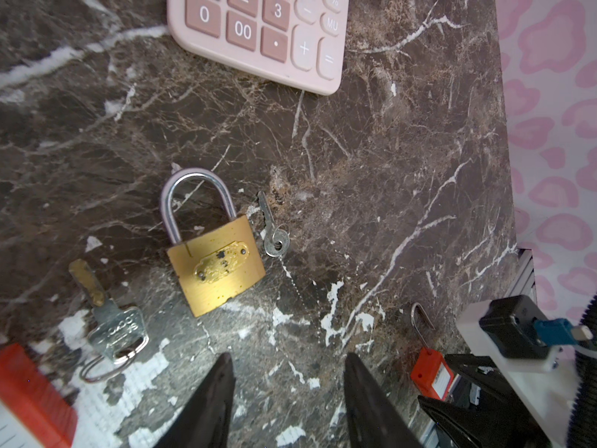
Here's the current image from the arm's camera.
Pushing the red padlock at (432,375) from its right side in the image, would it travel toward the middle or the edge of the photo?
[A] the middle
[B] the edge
[A] the middle
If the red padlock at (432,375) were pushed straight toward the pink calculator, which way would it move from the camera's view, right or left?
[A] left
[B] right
[A] left
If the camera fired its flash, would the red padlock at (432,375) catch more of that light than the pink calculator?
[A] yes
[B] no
[B] no
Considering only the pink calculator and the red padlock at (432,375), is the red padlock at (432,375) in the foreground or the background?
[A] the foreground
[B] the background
[B] the background
